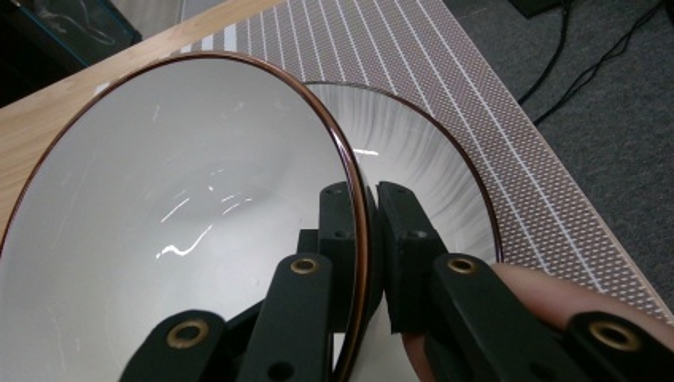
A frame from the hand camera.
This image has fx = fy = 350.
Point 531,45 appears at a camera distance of 103 cm.
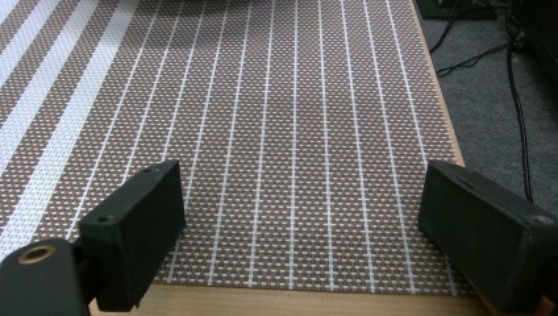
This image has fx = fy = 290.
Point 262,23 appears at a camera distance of 15 cm.
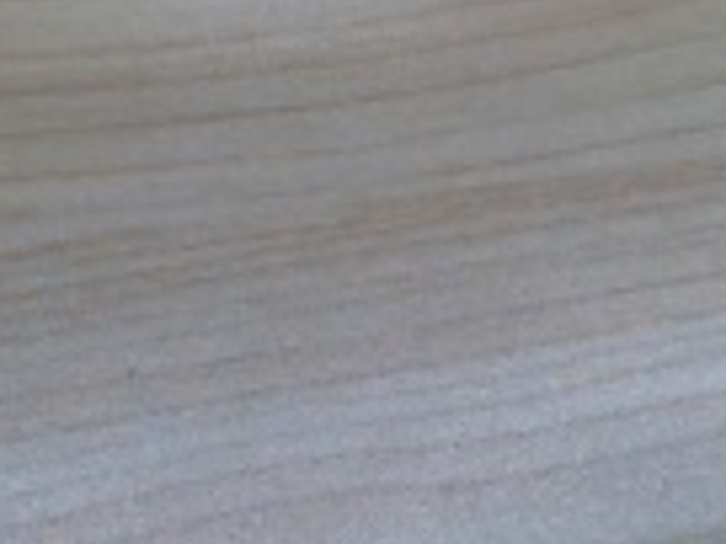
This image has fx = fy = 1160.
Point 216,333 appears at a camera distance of 11 cm.
